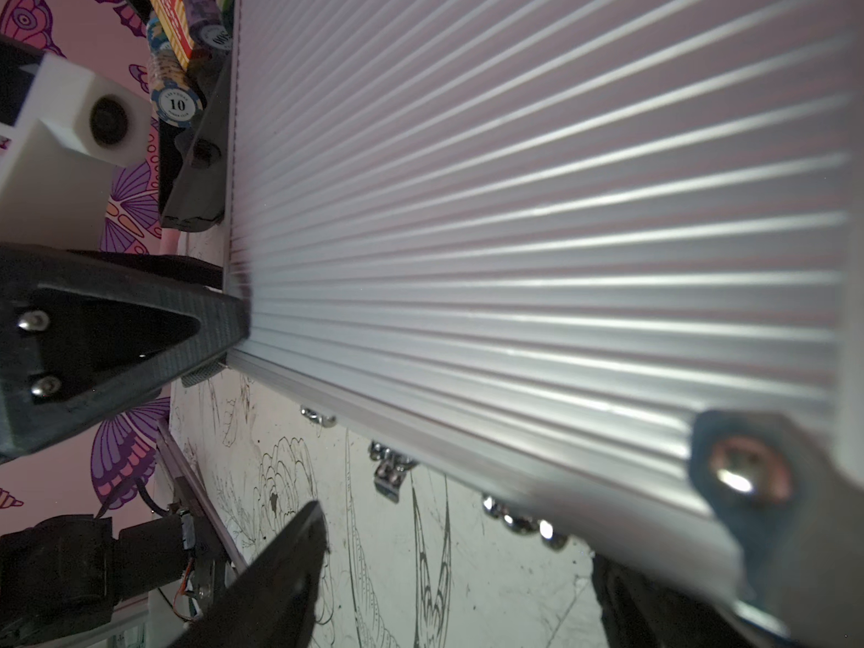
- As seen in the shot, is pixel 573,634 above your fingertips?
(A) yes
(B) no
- (B) no
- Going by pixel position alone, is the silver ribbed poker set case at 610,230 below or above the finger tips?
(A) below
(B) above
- (B) above
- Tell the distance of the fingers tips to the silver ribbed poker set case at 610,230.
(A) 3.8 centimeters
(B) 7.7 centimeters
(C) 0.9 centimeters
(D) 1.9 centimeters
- (B) 7.7 centimeters
